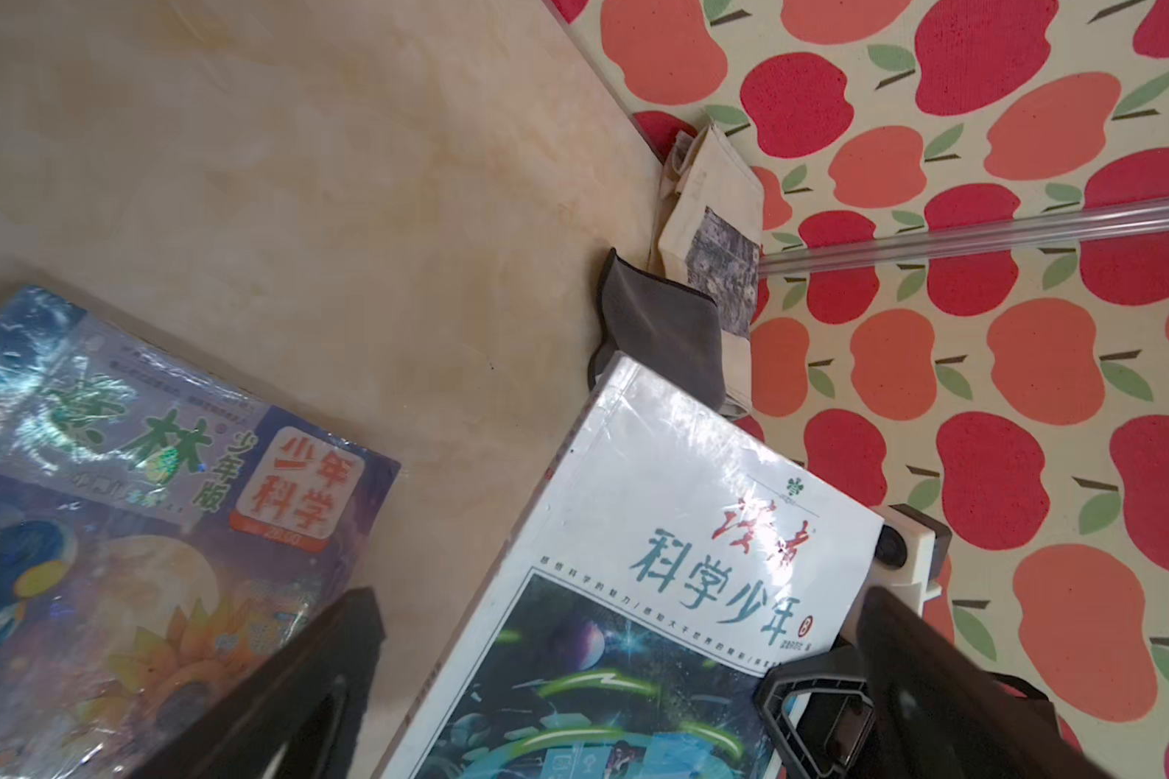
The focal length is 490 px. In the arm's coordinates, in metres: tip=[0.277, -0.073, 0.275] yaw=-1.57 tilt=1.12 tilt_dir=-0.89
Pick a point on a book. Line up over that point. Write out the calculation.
Book: pixel (149, 519)
Spot straight below the gripper: (150, 490)
Error right in the image ≈ 0.000 m
Error up in the image ≈ -0.012 m
Image right, in the arm's axes = (cos(yaw), sin(yaw)) = (cos(-1.57), sin(-1.57)) = (0.001, -1.000)
Image up, in the arm's axes = (-sin(yaw), cos(yaw)) = (1.000, 0.001)
Move = error right * image right + error up * image up = 0.000 * (0.001, -1.000) + (-0.012) * (1.000, 0.001) = (-0.012, 0.000) m
Target = tip + move = (0.277, -0.073) + (-0.012, 0.000) = (0.265, -0.073) m
Distance to move = sqrt((-0.012)^2 + 0.000^2) = 0.012 m
Lined up before the move (within 0.02 m)? 0.012 < 0.02, so yes
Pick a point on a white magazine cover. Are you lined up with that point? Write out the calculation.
White magazine cover: pixel (679, 571)
Spot straight below the gripper: (150, 490)
Error right in the image ≈ 0.088 m
Error up in the image ≈ -0.021 m
Image right, in the arm's axes = (cos(yaw), sin(yaw)) = (cos(-1.57), sin(-1.57)) = (0.001, -1.000)
Image up, in the arm's axes = (-sin(yaw), cos(yaw)) = (1.000, 0.001)
Move = error right * image right + error up * image up = 0.088 * (0.001, -1.000) + (-0.021) * (1.000, 0.001) = (-0.021, -0.088) m
Target = tip + move = (0.277, -0.073) + (-0.021, -0.088) = (0.256, -0.161) m
Distance to move = sqrt((-0.021)^2 + (-0.088)^2) = 0.090 m
Lined up (within 0.02 m)? 0.090 >= 0.02, so no
